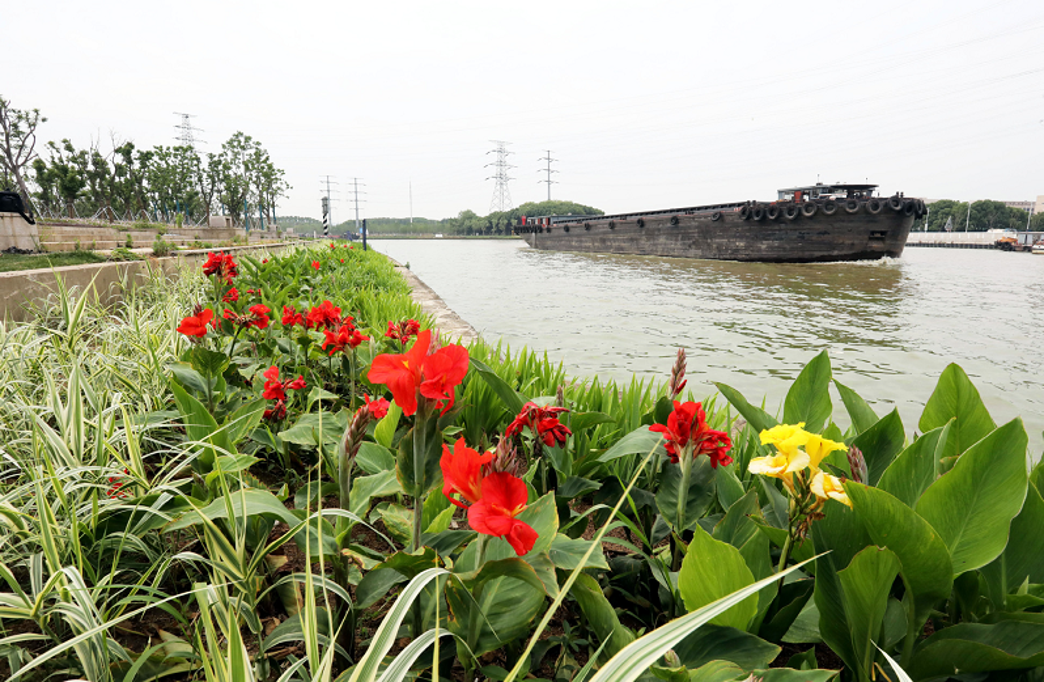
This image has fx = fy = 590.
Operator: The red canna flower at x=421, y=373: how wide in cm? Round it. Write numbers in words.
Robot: Fifteen centimetres
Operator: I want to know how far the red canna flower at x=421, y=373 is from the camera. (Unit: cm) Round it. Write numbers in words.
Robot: Ninety-four centimetres
